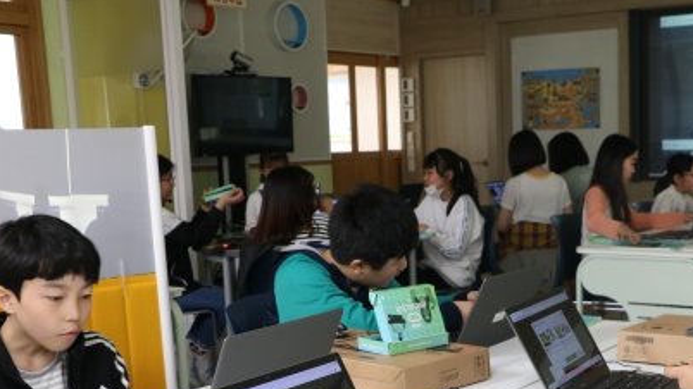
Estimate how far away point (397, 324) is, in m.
2.424
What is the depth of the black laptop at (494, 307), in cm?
272.3
